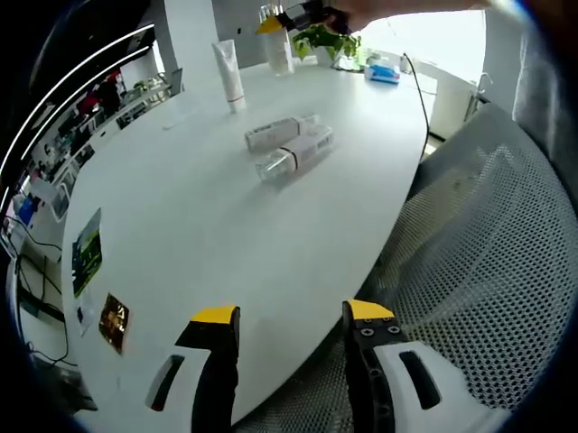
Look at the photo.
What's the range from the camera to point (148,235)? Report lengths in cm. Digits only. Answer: 19.2
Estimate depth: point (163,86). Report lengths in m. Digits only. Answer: 1.698
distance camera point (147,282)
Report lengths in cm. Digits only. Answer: 15.4
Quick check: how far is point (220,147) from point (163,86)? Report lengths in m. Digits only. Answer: 2.709
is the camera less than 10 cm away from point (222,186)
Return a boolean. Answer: false
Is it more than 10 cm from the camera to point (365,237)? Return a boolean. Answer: true
